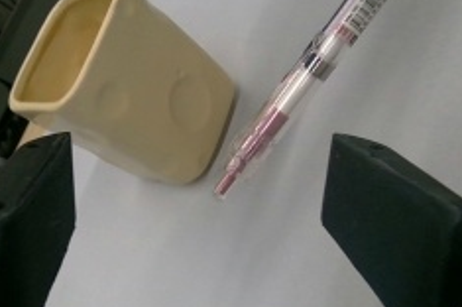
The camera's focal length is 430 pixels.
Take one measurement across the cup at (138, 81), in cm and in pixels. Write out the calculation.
Real size ~ 13.1 cm
Edge pixels: (40, 29), (224, 127)
Size in the image = sqrt((224 - 40)**2 + (127 - 29)**2) = 208 px
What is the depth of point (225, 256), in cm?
24.5
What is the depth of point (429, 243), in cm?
7.3
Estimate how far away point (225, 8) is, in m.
0.338
